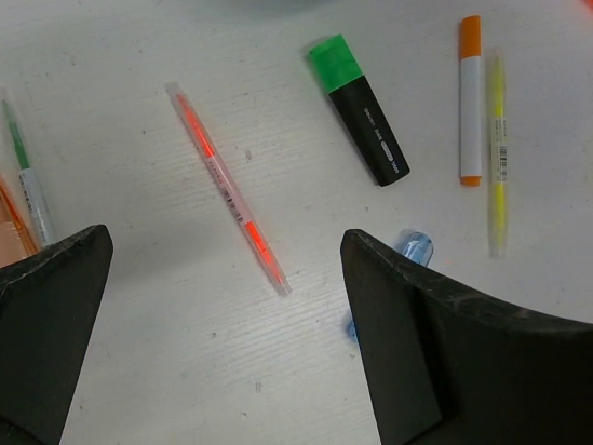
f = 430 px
Q1. left or right of the jaws: the thin yellow pen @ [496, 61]
A: left
B: right
A1. B

